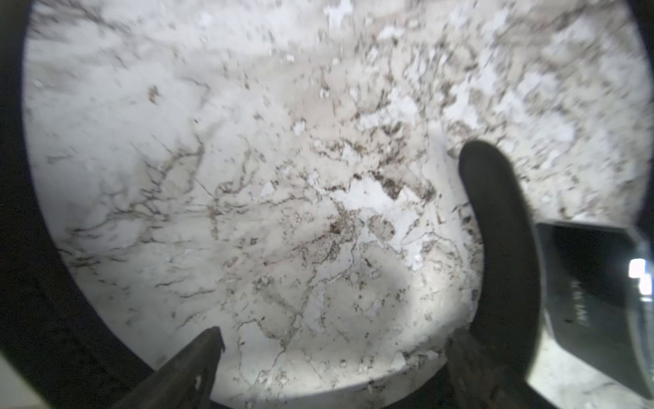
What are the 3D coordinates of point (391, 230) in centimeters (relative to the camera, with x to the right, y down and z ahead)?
(3.2, 1.1, 12.0)

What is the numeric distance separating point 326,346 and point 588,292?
0.119m

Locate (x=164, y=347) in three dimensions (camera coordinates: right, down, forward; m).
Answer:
(-0.086, 0.067, 0.118)

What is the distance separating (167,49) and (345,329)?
161 millimetres

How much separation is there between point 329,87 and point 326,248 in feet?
0.255

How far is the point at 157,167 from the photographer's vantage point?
0.380ft

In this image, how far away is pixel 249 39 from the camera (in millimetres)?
116

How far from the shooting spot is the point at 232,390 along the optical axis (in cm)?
11.9

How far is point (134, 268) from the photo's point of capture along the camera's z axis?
117 millimetres

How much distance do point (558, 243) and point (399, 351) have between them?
89 millimetres

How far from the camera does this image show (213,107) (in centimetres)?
11.6

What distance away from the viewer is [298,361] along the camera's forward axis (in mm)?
120

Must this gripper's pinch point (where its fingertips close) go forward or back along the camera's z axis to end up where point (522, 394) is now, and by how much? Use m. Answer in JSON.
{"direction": "back", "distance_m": 0.033}

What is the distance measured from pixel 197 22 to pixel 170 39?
0.050 ft

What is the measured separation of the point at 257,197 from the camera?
11.7 centimetres

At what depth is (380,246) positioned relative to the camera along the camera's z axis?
0.393ft

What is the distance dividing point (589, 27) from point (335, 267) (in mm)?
178

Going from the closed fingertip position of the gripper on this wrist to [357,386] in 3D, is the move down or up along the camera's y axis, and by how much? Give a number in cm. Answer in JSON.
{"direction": "down", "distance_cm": 3.7}

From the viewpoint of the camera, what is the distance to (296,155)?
118mm

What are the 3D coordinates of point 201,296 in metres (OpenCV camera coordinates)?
(-0.066, 0.042, 0.118)

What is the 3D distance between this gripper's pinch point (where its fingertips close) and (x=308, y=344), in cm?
3.2

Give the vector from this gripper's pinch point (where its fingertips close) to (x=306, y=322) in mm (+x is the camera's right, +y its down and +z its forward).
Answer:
(-12, 5, 24)
